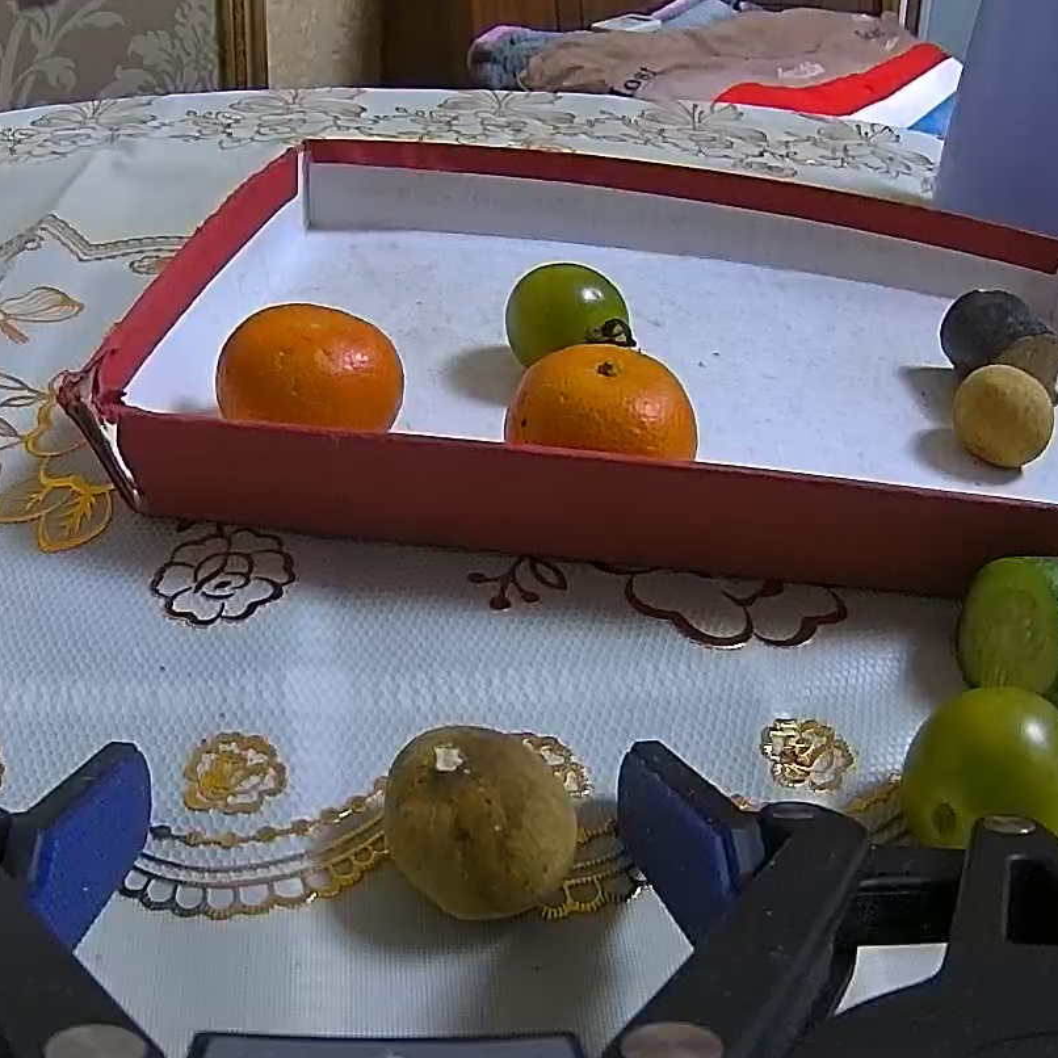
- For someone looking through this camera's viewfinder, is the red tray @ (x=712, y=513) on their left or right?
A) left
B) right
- B
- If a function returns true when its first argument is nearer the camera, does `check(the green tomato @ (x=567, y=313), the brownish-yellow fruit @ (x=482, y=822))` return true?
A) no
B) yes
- A
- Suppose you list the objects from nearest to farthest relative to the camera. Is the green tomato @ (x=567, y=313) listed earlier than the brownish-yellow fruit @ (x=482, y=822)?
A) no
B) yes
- A
